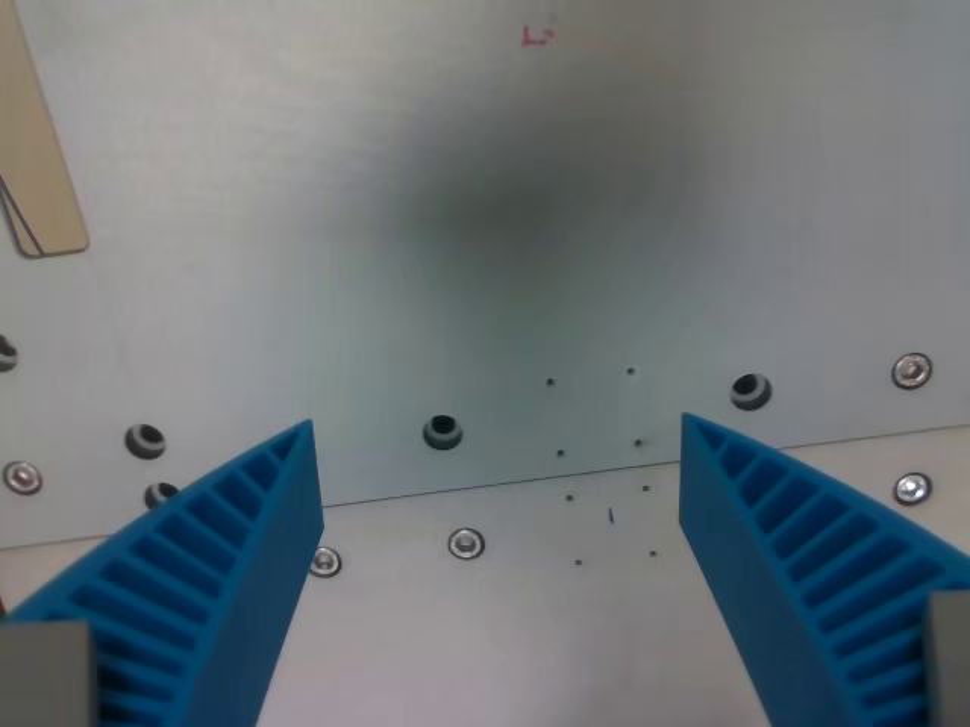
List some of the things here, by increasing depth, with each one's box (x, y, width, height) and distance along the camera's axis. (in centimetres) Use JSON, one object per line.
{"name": "wooden board", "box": [0, 0, 88, 257], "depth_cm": 38.5}
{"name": "metal screw", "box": [891, 353, 41, 36], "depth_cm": 41.8}
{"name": "metal screw", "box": [3, 462, 39, 33], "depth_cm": 43.8}
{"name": "metal screw", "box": [894, 473, 38, 33], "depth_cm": 44.4}
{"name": "metal screw", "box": [447, 529, 38, 31], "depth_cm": 45.2}
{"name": "metal screw", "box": [309, 547, 34, 32], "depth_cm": 45.5}

